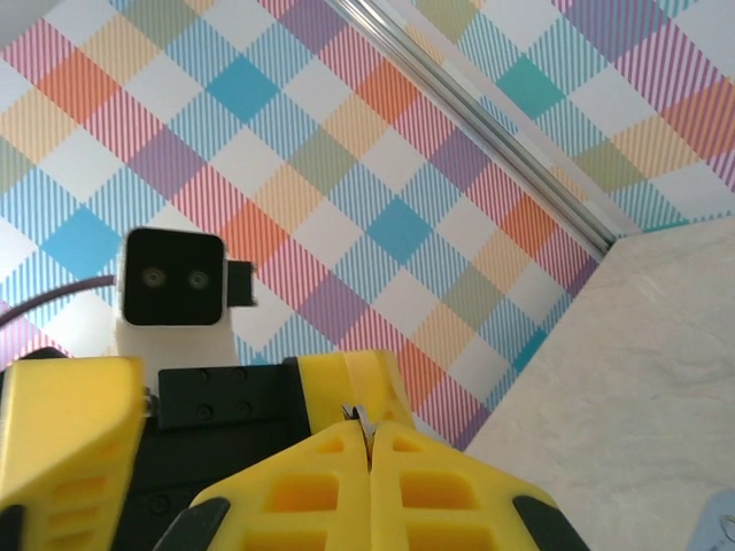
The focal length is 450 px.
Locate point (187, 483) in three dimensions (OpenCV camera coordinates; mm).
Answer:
(-63, 75, 162)

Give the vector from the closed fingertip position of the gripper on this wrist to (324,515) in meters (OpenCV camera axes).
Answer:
(-0.007, -0.003, -0.033)

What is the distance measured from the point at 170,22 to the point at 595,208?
0.790 m

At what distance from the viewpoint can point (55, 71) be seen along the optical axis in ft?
2.269

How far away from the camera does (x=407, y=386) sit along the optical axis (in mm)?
760

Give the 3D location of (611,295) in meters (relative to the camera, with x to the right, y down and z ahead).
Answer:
(0.376, 0.028, 0.677)

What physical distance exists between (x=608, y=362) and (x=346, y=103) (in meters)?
0.571

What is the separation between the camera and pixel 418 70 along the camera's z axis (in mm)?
786

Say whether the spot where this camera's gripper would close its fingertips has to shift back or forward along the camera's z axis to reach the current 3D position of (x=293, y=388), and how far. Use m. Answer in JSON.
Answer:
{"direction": "forward", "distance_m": 0.097}

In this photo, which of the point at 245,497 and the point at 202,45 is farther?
the point at 202,45

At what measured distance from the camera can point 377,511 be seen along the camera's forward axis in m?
0.060

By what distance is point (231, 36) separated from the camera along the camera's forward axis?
2.463 feet

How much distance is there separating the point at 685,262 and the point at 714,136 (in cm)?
16.0

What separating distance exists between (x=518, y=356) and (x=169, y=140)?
694mm

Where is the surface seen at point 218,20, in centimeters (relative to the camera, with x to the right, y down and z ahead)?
(-24.0, -43.1, 74.9)

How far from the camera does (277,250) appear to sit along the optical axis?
734 millimetres

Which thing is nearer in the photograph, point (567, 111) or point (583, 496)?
point (583, 496)

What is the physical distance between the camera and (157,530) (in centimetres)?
14.9

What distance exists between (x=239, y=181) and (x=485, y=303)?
0.467m

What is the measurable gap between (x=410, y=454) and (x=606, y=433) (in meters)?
0.515

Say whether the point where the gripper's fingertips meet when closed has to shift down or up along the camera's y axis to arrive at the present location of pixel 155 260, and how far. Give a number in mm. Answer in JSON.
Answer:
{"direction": "up", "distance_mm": 42}

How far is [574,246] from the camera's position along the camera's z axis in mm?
844

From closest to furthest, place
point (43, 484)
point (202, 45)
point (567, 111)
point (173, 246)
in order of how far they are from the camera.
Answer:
point (43, 484) → point (173, 246) → point (567, 111) → point (202, 45)

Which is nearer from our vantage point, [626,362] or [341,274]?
[626,362]

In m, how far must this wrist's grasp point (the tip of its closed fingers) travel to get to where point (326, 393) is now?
0.075

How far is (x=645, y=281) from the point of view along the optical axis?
630 mm

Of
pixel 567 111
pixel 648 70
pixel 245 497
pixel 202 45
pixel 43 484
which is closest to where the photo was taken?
pixel 245 497
